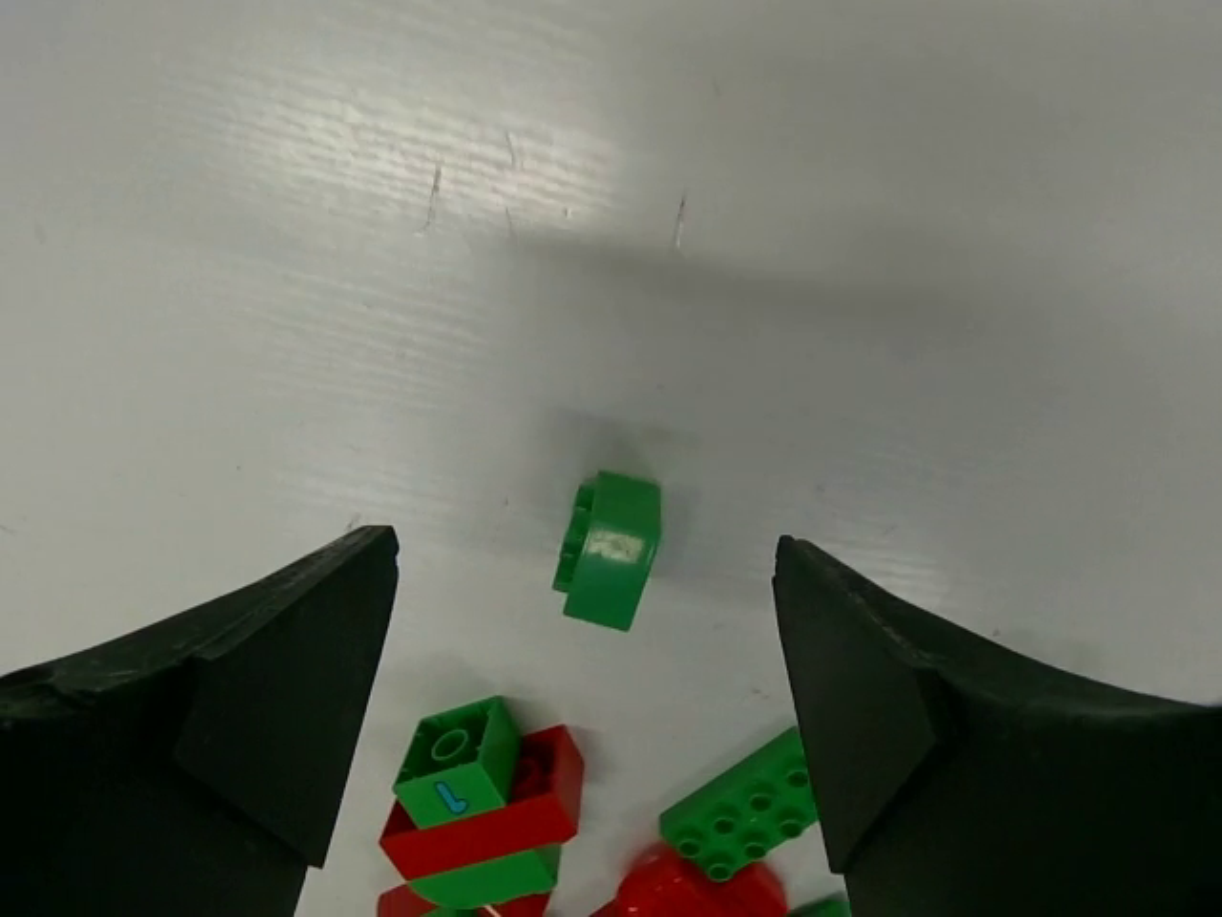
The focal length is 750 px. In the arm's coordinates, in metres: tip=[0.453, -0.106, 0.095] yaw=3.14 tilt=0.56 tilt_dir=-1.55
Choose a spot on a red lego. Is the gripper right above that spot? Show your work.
Red lego: pixel (663, 887)
Going straight down, the gripper lands at: (595, 442)
Offset right in the picture ≈ 0.024 m
Offset up in the picture ≈ -0.162 m
Picture right, in the arm's axes = (cos(yaw), sin(yaw)) = (cos(3.14), sin(3.14)) = (-1.000, 0.002)
Picture up, in the arm's axes = (-sin(yaw), cos(yaw)) = (-0.002, -1.000)
Move = offset right × picture right + offset up × picture up = 0.024 × (-1.000, 0.002) + (-0.162) × (-0.002, -1.000) = (-0.024, 0.162) m
New position = tip + move = (0.453, -0.106) + (-0.024, 0.162) = (0.429, 0.056) m
Length of the move = √((-0.024)² + 0.162²) = 0.164 m
Lined up (within 0.02 m)? 0.164 ≥ 0.02, so no
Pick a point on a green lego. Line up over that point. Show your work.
Green lego: pixel (749, 810)
Going straight down, the gripper lands at: (595, 442)
Offset right in the picture ≈ 0.052 m
Offset up in the picture ≈ -0.130 m
Picture right, in the arm's axes = (cos(yaw), sin(yaw)) = (cos(3.14), sin(3.14)) = (-1.000, 0.002)
Picture up, in the arm's axes = (-sin(yaw), cos(yaw)) = (-0.002, -1.000)
Move = offset right × picture right + offset up × picture up = 0.052 × (-1.000, 0.002) + (-0.130) × (-0.002, -1.000) = (-0.052, 0.130) m
New position = tip + move = (0.453, -0.106) + (-0.052, 0.130) = (0.401, 0.024) m
Length of the move = √((-0.052)² + 0.130²) = 0.140 m
Already lined up (within 0.02 m)? 0.140 ≥ 0.02, so no
